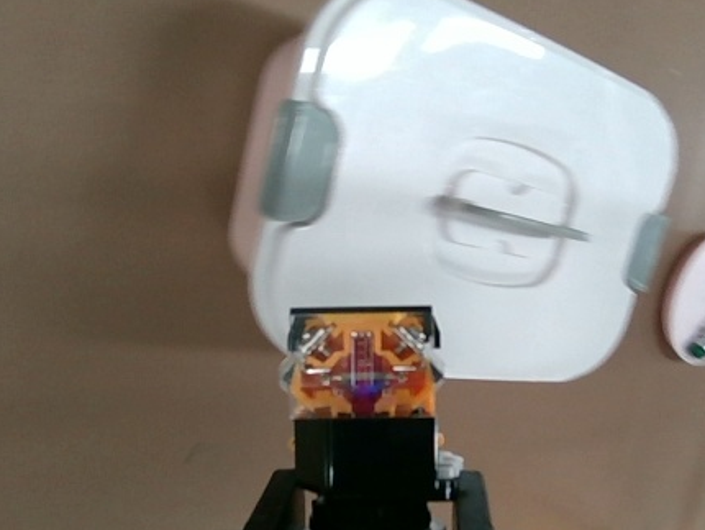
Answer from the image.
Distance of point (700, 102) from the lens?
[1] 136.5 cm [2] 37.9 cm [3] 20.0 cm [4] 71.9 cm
4
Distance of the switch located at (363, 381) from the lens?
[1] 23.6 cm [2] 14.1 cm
2
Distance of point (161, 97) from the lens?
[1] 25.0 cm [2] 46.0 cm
2
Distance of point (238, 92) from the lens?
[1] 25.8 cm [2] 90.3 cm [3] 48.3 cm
3
